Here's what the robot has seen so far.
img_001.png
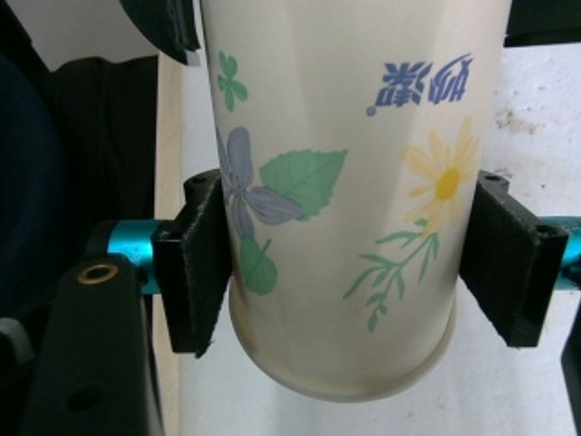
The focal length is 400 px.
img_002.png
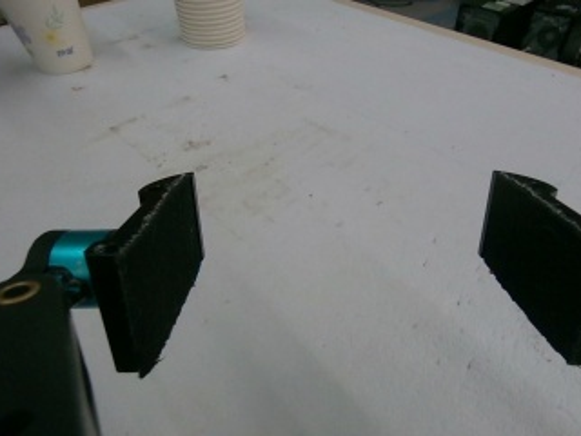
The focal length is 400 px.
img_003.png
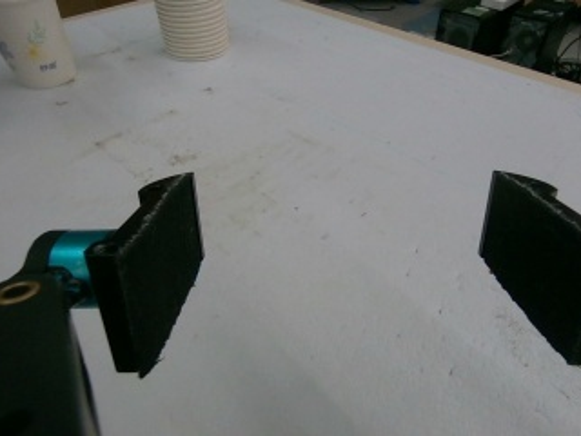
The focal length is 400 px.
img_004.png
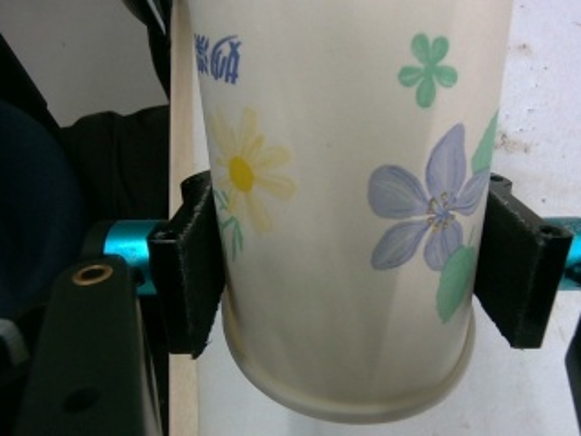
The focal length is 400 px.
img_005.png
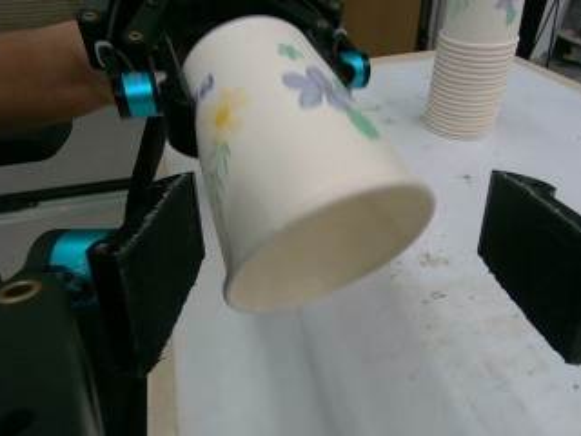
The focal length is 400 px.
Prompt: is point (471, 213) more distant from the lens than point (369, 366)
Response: yes

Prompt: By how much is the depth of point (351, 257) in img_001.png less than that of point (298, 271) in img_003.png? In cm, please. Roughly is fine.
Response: 15 centimetres

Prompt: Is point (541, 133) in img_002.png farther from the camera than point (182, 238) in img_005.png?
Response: yes

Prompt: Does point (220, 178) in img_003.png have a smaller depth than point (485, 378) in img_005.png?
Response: no

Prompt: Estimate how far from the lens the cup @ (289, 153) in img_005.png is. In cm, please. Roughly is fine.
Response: 10 centimetres

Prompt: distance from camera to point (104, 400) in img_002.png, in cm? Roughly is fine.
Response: 17 centimetres

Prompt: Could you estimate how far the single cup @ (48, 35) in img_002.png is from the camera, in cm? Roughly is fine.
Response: 37 centimetres

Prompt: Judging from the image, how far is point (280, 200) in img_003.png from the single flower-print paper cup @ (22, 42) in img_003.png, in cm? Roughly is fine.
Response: 29 centimetres

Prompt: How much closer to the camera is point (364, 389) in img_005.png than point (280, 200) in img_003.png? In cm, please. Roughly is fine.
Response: 7 centimetres

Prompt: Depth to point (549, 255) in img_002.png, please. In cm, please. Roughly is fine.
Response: 8 centimetres

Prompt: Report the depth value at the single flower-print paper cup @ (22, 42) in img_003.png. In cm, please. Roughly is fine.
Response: 37 centimetres

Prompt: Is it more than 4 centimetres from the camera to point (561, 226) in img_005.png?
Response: yes

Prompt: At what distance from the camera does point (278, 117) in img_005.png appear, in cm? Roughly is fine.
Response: 10 centimetres

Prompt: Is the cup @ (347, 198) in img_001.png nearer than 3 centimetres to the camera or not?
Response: no

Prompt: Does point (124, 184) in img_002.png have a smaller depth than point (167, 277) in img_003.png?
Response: no

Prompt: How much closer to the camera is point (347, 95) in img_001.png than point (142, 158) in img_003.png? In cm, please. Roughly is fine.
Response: 25 centimetres

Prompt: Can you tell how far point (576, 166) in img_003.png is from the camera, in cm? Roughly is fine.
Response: 29 centimetres

